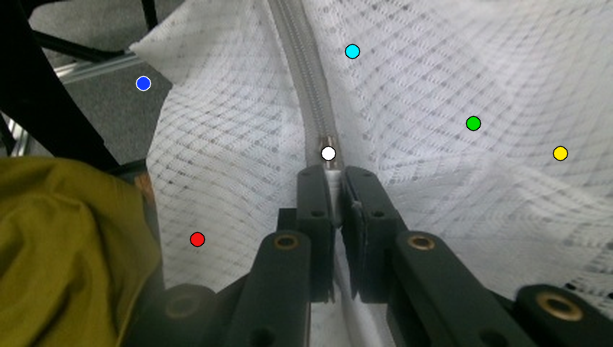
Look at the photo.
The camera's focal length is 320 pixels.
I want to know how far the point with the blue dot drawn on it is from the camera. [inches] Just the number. 45.4
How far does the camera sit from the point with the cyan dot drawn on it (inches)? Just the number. 4.0
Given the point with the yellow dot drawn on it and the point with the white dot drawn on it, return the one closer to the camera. point with the white dot drawn on it
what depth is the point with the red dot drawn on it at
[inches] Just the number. 4.3
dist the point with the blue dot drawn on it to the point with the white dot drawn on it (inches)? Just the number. 49.6
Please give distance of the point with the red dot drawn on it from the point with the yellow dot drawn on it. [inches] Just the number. 5.7
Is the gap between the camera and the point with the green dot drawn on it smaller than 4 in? No.
